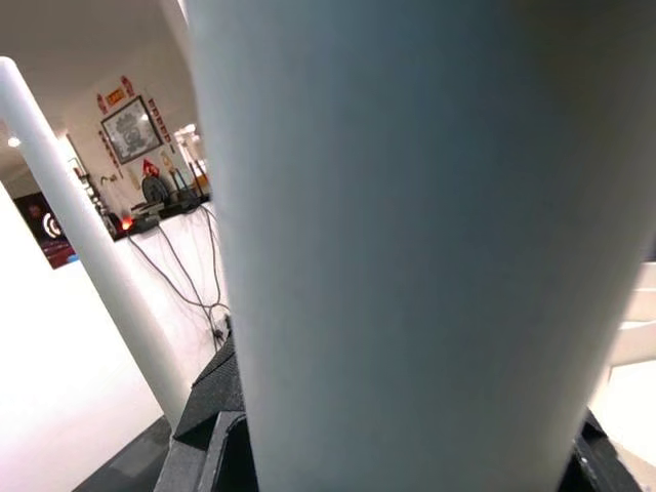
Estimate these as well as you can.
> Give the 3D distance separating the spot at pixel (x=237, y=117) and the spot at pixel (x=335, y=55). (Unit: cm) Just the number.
1.3
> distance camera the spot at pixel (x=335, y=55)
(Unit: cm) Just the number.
4.1
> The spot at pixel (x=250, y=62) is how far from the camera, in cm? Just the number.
4.4
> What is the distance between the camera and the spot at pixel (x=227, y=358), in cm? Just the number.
7.9
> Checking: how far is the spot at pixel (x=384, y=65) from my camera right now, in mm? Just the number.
40
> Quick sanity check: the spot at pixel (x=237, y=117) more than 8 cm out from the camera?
No
